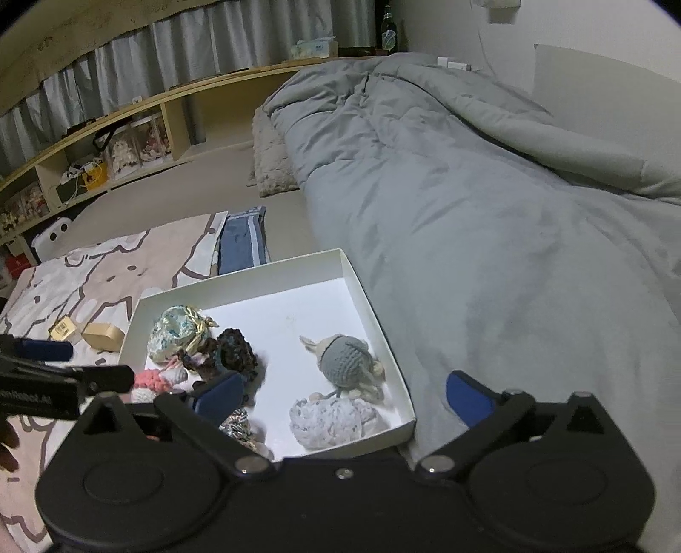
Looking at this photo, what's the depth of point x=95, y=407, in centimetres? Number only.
6.3
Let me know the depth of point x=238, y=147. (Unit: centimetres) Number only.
103.5
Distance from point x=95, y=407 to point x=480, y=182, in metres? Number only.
0.417
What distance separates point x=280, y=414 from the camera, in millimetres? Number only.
304
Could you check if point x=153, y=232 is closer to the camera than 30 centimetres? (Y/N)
N
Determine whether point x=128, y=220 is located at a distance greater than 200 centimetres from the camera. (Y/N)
N
